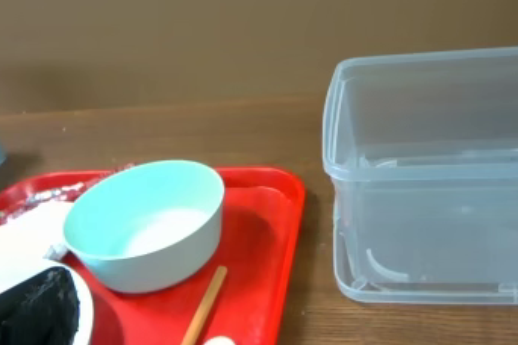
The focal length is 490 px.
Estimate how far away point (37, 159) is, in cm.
55.5
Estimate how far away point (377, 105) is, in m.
0.445
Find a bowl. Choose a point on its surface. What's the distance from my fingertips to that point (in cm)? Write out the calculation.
Where the fingertips would meet: at (311, 293), depth ≈ 9.5 cm
Bowl: at (143, 223), depth ≈ 40.4 cm
Forward = object depth - fingertip depth = 40.4 - 9.5 = 30.9 cm
Right of the fingertips ≈ -13.9 cm
Down from the fingertips ≈ 5.6 cm
Straight-line distance = √(forward² + right² + down²) = √(30.9² + (-13.9)² + 5.6²) = 34.3 cm
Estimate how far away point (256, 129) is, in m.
0.561
